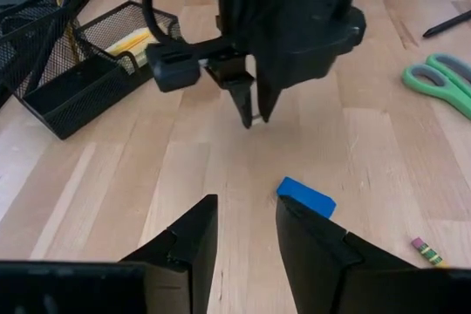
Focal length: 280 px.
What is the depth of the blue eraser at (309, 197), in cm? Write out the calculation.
True size ~ 4.9 cm
Opposite edges: (280, 184), (333, 209)
Size in the image = sqrt((333 - 280)**2 + (209 - 184)**2) = 59 px
Distance = focal length * true size / size in the image = 280 * 4.9 / 59 = 23.3 cm
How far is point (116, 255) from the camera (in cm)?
23.6
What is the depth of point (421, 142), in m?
0.278
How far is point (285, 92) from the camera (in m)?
0.337
